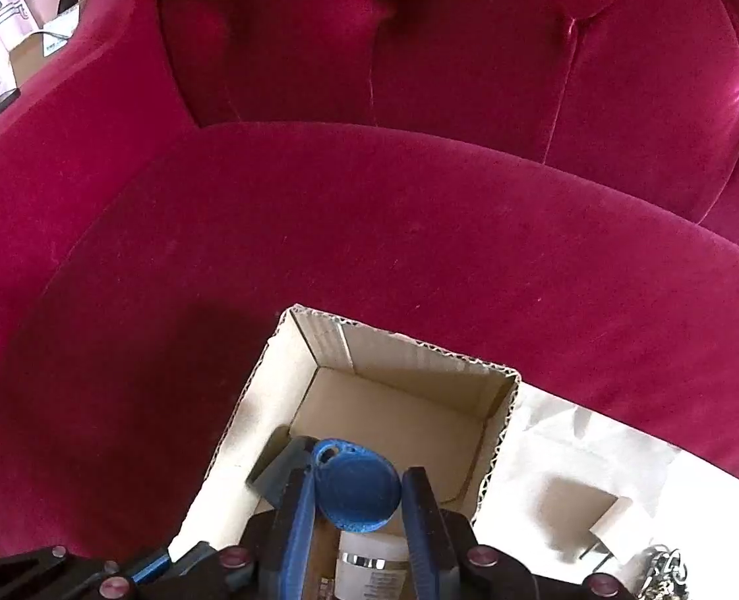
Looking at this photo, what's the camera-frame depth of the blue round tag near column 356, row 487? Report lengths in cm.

11.1

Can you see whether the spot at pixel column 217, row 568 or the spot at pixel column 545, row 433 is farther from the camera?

spot at pixel column 545, row 433

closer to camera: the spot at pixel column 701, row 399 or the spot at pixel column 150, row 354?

spot at pixel column 701, row 399

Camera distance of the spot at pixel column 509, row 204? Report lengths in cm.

31.9

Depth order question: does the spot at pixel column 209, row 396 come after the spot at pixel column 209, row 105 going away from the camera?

No.

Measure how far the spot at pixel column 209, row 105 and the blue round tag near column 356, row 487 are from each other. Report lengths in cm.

52.5

